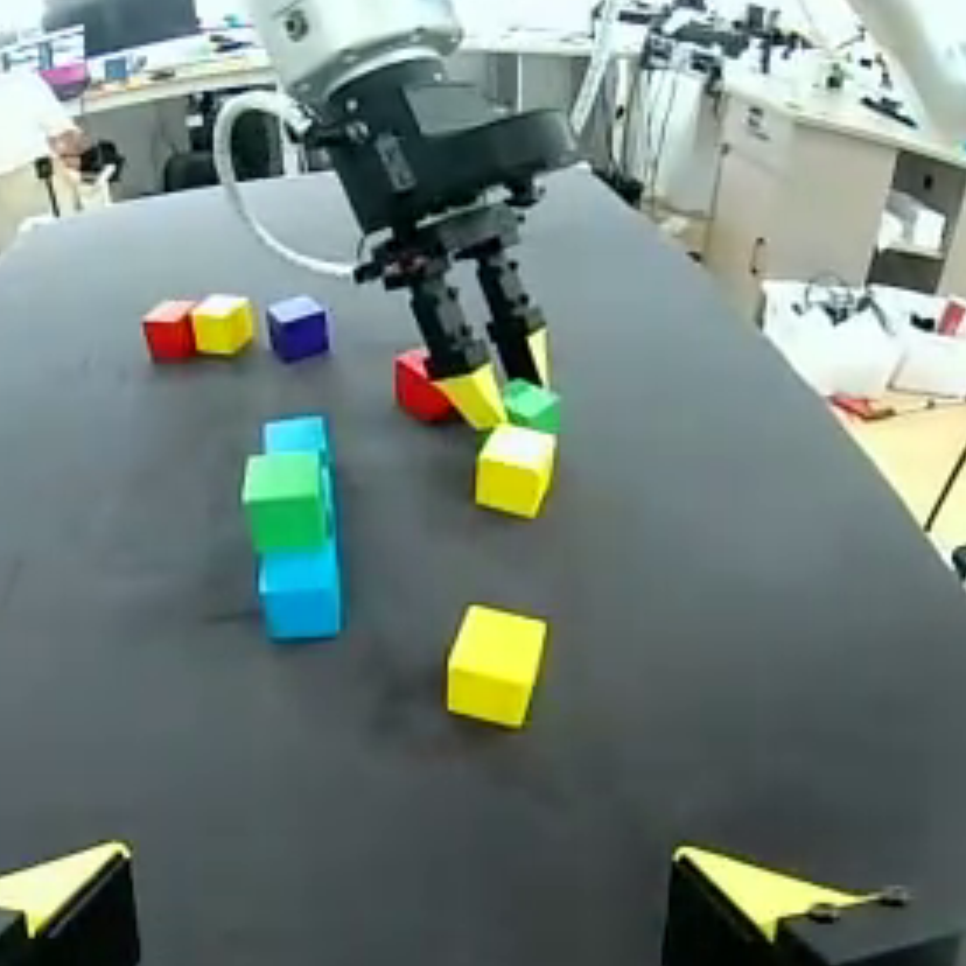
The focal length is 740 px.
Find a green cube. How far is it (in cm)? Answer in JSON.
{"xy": [281, 495], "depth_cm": 28.5}
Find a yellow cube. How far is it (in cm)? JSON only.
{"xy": [498, 645], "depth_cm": 27.0}
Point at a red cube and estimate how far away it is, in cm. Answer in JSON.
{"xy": [166, 327], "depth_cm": 46.3}
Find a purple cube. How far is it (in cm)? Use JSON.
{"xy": [299, 320], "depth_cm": 44.8}
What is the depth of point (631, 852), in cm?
24.2
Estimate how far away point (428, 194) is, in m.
0.303
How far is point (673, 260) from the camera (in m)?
0.579
